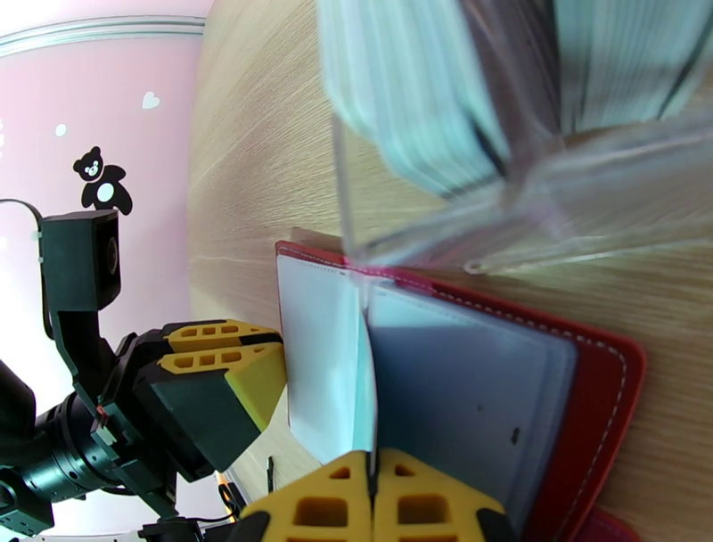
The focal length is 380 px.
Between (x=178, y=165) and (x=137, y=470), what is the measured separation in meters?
0.56

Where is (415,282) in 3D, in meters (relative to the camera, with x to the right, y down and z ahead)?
(0.013, 0.001, 0.105)

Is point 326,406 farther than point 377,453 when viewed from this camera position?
Yes

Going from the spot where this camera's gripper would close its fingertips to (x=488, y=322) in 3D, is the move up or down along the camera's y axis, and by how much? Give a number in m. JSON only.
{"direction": "up", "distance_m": 0.039}

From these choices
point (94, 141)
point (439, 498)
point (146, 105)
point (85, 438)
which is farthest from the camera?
point (146, 105)

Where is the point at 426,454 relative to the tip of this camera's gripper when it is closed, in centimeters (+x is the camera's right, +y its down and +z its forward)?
(1.5, 0.2, 1.0)

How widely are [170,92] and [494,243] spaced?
2.176 feet

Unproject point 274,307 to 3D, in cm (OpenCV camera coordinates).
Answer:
(-5.4, 1.5, 21.1)

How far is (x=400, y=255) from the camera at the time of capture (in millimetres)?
112

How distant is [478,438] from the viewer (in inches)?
3.30

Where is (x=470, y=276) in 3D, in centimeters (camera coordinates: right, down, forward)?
(2.5, -0.1, 9.1)

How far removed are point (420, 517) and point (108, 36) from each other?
77.9cm

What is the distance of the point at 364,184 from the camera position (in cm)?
12.7

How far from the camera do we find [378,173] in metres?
0.12

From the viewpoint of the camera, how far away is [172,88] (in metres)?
0.52

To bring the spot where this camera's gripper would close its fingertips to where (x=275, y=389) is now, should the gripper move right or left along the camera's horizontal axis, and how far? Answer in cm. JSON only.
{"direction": "left", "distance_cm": 4.7}

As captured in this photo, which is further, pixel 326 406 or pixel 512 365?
pixel 326 406

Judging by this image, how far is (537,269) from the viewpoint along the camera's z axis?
0.07 metres

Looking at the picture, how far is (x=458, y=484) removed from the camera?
70 mm

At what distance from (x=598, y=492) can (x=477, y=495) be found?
0.03 metres

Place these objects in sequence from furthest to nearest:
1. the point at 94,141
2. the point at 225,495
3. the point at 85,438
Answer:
the point at 94,141 → the point at 225,495 → the point at 85,438

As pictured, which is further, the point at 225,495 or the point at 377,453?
the point at 225,495

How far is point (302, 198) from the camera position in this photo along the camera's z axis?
0.17 metres

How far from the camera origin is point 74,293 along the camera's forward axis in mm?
122

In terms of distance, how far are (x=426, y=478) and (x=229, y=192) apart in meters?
0.27

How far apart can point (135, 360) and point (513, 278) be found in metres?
0.18

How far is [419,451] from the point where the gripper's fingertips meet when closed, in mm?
18
